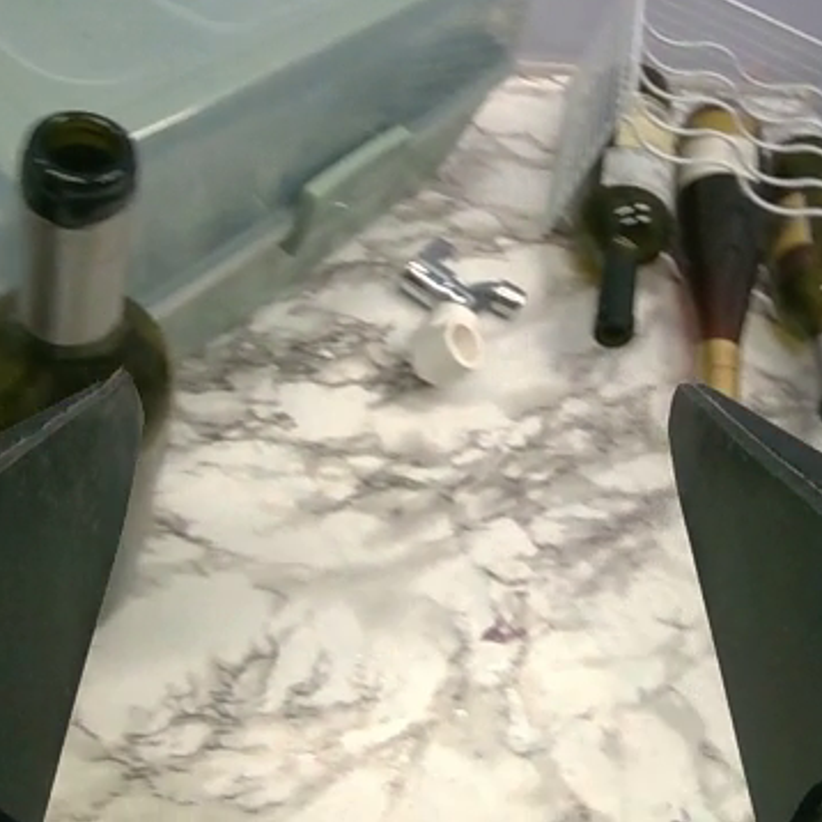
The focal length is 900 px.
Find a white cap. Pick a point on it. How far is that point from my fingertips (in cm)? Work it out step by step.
Where the fingertips would meet: pixel (402, 403), depth ≈ 14.9 cm
White cap: pixel (444, 357), depth ≈ 54.2 cm
Forward = object depth − fingertip depth = 54.2 − 14.9 = 39.3 cm
Right of the fingertips ≈ 0.7 cm
Down from the fingertips ≈ 2.2 cm
Total distance = √(forward² + right² + down²) = √(39.3² + 0.7² + 2.2²) = 39.4 cm
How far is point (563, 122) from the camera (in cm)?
80.0
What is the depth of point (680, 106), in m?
0.80
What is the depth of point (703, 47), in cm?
87.0
